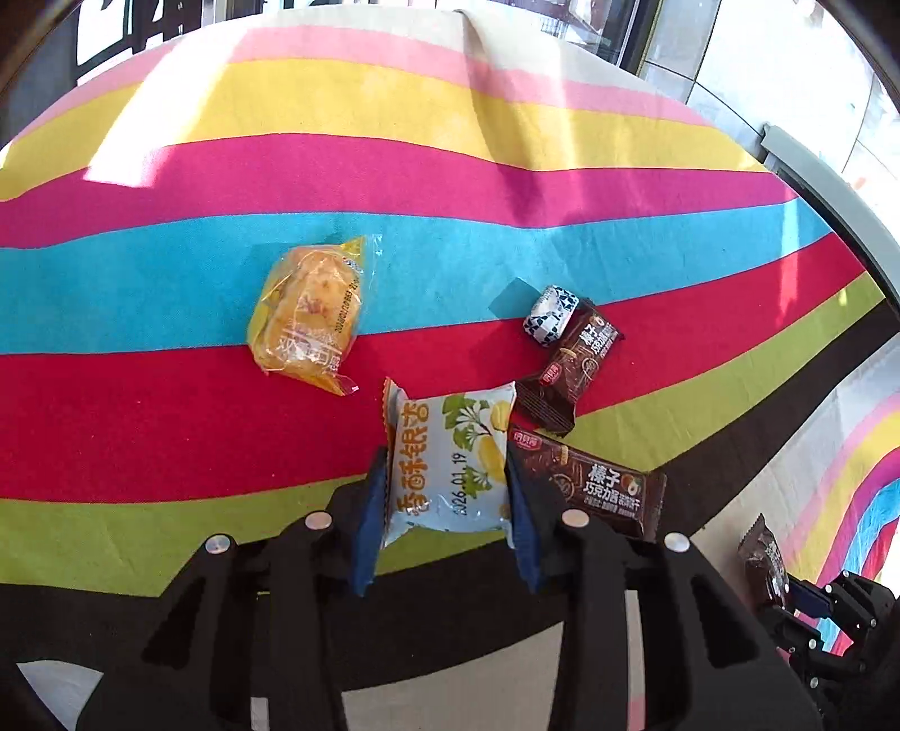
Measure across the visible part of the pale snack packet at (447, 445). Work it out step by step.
Actual size ~ 4.2 cm
Opposite edges: (445, 531), (449, 395)
Size in the image = sqrt((449 - 445)**2 + (531 - 395)**2) = 136 px
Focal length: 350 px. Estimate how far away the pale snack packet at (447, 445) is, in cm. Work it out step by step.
Distance from the camera = focal length * actual size / size in the image = 350 * 4.2 / 136 = 10.8 cm
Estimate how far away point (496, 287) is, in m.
0.201
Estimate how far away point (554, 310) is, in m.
0.188
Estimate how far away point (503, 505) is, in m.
0.094
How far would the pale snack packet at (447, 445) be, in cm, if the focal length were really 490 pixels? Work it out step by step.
Distance from the camera = focal length * actual size / size in the image = 490 * 4.2 / 136 = 15.1 cm
